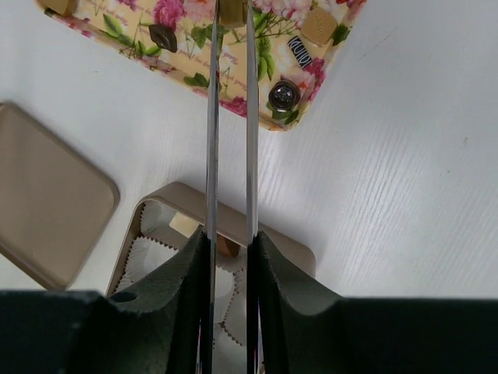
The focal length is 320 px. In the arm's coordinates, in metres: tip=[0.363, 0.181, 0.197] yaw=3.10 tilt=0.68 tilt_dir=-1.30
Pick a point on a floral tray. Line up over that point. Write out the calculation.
Floral tray: pixel (129, 25)
Where the gripper would land: (277, 174)
Error right in the image ≈ -0.146 m
Error up in the image ≈ 0.141 m
Image right, in the arm's axes = (cos(yaw), sin(yaw)) = (cos(3.10), sin(3.10)) = (-0.999, 0.042)
Image up, in the arm's axes = (-sin(yaw), cos(yaw)) = (-0.042, -0.999)
Move = error right × image right + error up × image up = -0.146 × (-0.999, 0.042) + 0.141 × (-0.042, -0.999) = (0.140, -0.147) m
Goal = tip + move = (0.363, 0.181) + (0.140, -0.147) = (0.503, 0.034) m
Distance to move = √(0.140² + (-0.147)²) = 0.203 m
Lined up to begin with (within 0.02 m)? 0.203 ≥ 0.02, so no
